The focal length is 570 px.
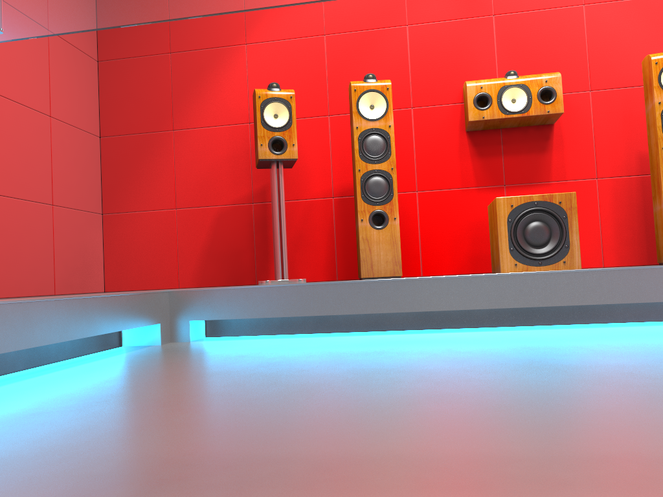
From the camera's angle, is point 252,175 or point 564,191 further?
point 252,175

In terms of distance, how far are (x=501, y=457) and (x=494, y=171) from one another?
2.69 m

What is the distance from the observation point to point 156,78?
12.0 feet

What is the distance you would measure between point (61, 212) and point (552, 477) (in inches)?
124

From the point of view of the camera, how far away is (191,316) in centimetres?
273

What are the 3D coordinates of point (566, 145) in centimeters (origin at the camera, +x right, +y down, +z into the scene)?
(133, -58, 325)

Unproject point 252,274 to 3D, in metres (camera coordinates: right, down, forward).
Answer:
(-0.48, 0.16, 3.51)

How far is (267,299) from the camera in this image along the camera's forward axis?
267 centimetres

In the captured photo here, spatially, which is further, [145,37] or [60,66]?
[145,37]

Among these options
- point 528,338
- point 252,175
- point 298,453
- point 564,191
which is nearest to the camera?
point 298,453

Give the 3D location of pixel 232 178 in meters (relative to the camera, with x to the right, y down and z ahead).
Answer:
(-0.62, -0.44, 3.56)

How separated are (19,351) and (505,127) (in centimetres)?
268

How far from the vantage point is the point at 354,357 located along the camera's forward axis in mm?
1921

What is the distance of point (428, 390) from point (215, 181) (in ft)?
8.37

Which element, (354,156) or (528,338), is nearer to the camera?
(528,338)

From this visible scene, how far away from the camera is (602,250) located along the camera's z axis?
10.5ft

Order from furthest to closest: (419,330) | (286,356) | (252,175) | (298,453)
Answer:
(252,175), (419,330), (286,356), (298,453)

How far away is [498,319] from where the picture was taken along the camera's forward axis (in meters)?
2.70

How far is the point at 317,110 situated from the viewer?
3.49 meters

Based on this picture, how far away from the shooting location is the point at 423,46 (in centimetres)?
340

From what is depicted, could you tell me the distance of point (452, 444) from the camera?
897 millimetres

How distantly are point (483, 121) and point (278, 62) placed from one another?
1312 mm

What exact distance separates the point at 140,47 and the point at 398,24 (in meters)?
1.65
